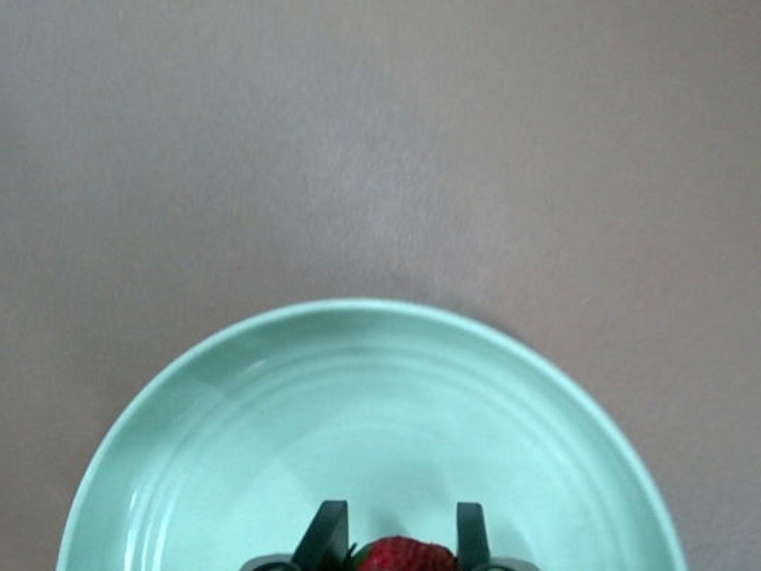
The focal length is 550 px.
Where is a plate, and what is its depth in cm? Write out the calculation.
Pixel: (406, 411)
Opposite edges: (91, 463), (645, 469)
Size in pixels = √((645 - 91)² + (469 - 463)²) = 554 px
Actual size ≈ 17.4 cm
Distance from the camera = focal length · actual size / size in pixels = 550 · 17.4 / 554 = 17.3 cm
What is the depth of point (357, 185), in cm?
19.8
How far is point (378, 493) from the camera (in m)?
0.186
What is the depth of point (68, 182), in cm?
21.3
